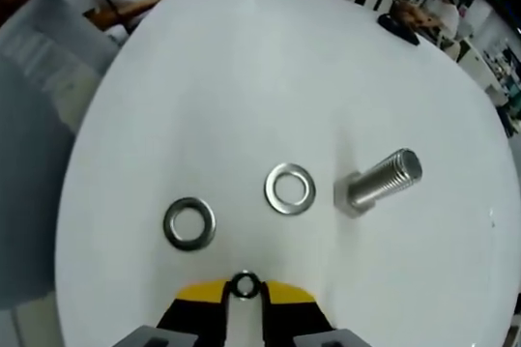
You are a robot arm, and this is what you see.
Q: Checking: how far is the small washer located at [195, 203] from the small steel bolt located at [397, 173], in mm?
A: Around 120 mm
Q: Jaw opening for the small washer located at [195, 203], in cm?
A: Around 3.5 cm
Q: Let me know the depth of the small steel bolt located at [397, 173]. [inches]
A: Around 3.0 in
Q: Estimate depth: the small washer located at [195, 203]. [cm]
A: Around 13.4 cm
